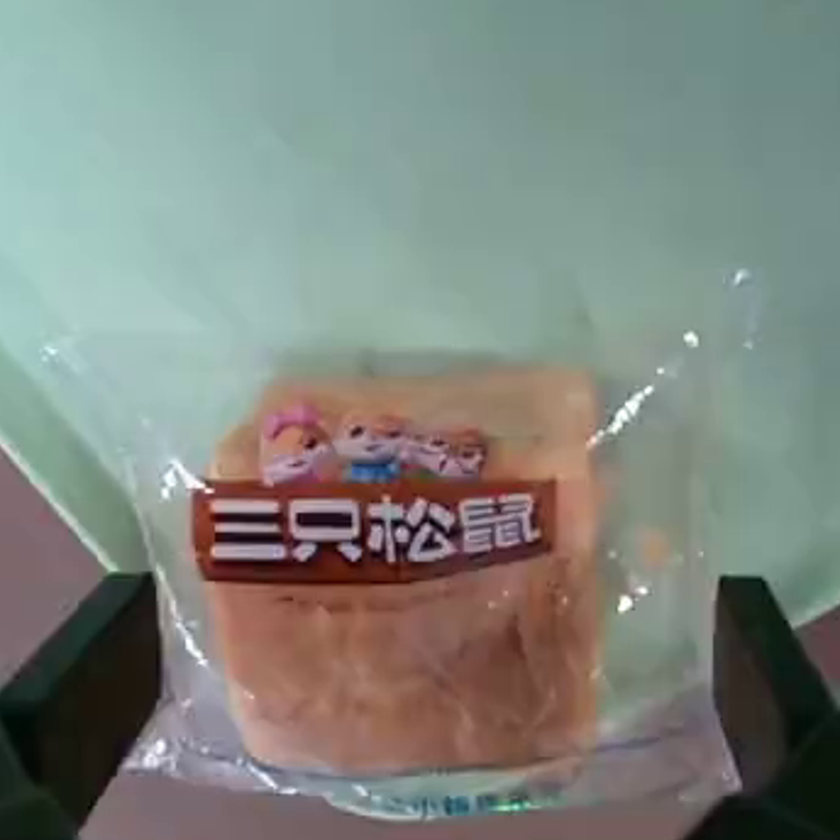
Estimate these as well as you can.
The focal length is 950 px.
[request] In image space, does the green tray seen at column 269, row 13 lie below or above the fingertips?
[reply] above
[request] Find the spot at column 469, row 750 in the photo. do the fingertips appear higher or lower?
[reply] higher
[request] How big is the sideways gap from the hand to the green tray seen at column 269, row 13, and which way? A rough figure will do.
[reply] left 0.04 m
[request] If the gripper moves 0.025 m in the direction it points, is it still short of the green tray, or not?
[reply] yes
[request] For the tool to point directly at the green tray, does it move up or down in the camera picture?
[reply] up
